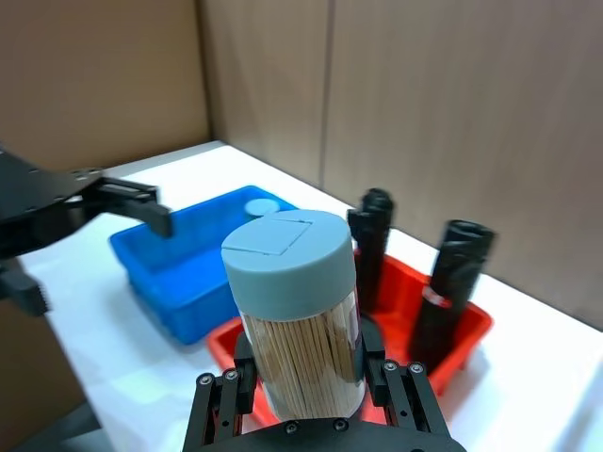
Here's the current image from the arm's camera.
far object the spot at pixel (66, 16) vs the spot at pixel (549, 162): The spot at pixel (66, 16)
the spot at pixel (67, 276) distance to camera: 51.2 centimeters
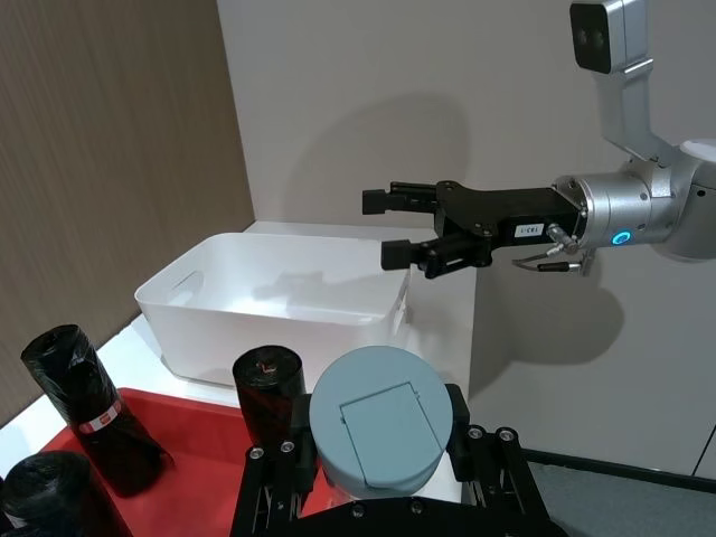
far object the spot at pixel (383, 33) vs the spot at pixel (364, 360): The spot at pixel (383, 33)
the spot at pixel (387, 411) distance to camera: 15.6 centimeters
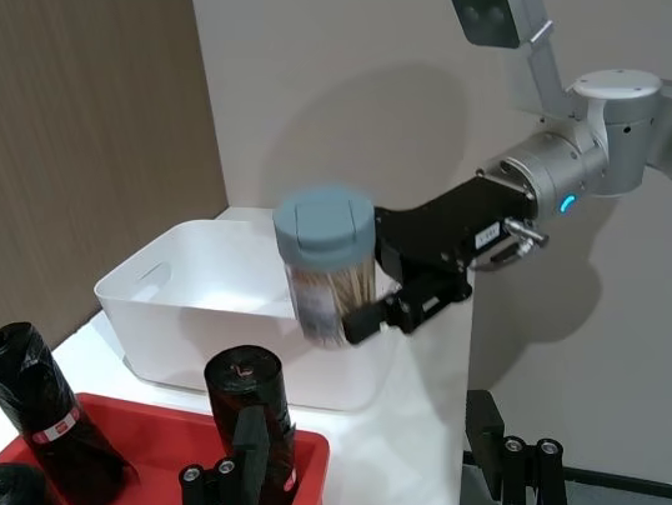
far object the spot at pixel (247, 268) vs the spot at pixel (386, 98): The spot at pixel (386, 98)
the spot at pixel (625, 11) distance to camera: 69.6 centimeters
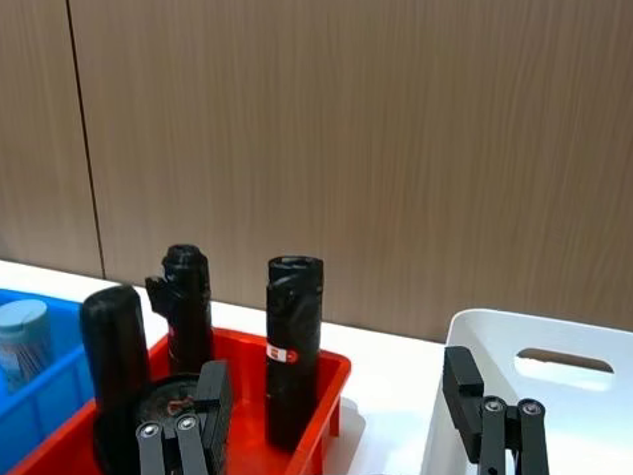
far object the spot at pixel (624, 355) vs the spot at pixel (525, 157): The spot at pixel (525, 157)
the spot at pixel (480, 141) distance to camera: 52.2 centimeters
